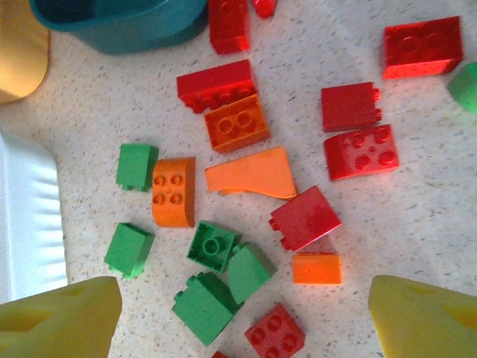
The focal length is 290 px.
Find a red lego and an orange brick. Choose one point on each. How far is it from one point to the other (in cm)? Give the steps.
Red lego: pixel (426, 48), depth ≈ 20.0 cm
Orange brick: pixel (317, 268), depth ≈ 19.4 cm
Gap in the image plane ≈ 16.9 cm
Depth gap = 20.0 - 19.4 = 0.6 cm
Straight-line distance = √(gap in the image plane² + depth gap²) = √(16.9² + 0.6²) = 16.9 cm
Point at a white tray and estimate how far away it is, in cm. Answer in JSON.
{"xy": [32, 249], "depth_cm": 24.9}
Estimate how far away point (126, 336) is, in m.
0.26
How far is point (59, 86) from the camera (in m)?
0.32
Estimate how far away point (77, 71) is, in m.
0.32
